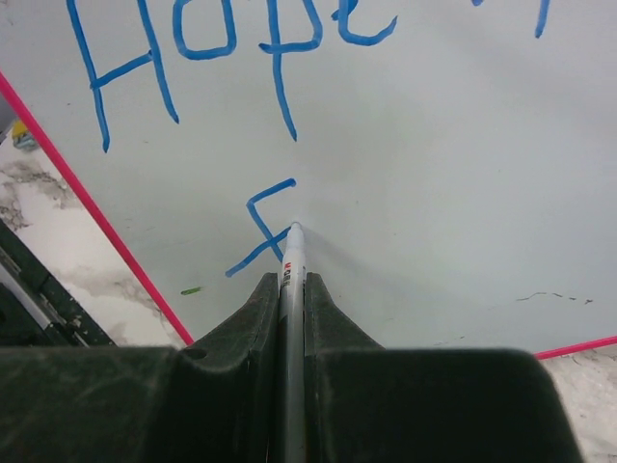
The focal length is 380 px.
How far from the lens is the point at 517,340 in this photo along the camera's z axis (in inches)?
8.92

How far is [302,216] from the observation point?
0.18 meters

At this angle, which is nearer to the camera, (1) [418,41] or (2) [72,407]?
(2) [72,407]

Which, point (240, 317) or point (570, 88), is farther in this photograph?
point (570, 88)

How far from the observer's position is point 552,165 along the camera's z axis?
172mm

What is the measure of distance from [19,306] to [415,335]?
38.1 centimetres

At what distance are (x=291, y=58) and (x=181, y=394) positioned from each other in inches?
5.69

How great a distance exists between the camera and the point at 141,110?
0.520ft

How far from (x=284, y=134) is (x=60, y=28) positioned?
94 mm

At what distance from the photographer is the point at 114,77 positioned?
0.498 feet

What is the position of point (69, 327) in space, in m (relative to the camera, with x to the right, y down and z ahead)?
(-0.236, 0.092, 0.366)

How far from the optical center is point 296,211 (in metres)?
0.18

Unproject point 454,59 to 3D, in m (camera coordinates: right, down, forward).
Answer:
(0.057, -0.069, 0.150)

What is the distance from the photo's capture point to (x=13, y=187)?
16.24 inches

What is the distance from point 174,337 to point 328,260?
191mm

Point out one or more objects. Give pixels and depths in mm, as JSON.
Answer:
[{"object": "white marker", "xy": [292, 260], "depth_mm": 152}, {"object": "board", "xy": [434, 174], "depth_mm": 174}]

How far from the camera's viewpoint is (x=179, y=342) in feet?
1.04

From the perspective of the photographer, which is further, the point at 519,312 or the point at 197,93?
the point at 519,312
